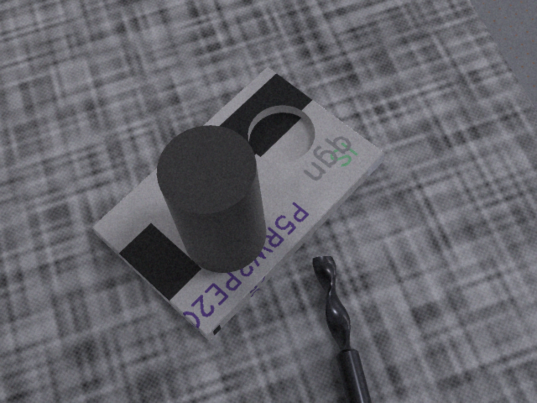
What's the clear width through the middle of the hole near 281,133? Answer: 3.3 cm
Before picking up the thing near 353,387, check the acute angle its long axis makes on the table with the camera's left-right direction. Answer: 78°
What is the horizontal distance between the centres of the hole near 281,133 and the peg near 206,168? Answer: 6.0 cm
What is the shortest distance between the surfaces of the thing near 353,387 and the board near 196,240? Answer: 1.0 cm
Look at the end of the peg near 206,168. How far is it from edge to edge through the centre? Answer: 3.9 cm
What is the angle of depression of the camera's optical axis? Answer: 64°
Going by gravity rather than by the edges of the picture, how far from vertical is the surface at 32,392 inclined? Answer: 90°
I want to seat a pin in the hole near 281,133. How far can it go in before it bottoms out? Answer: 0.7 cm
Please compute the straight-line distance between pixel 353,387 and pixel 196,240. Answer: 9.0 cm
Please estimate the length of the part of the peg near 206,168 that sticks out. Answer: 6.4 cm
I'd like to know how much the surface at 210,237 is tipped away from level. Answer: 90°
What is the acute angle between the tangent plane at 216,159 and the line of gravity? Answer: 90°
